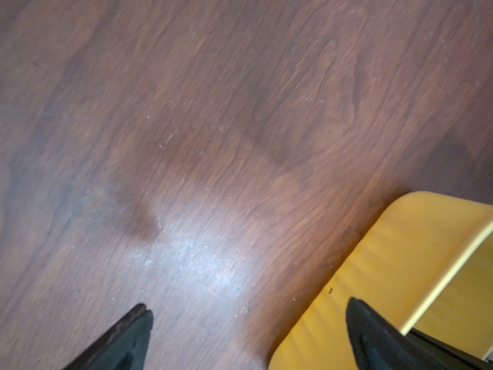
How far must the fingertips go to be at the yellow tray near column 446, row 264? [millimeters]
132 mm

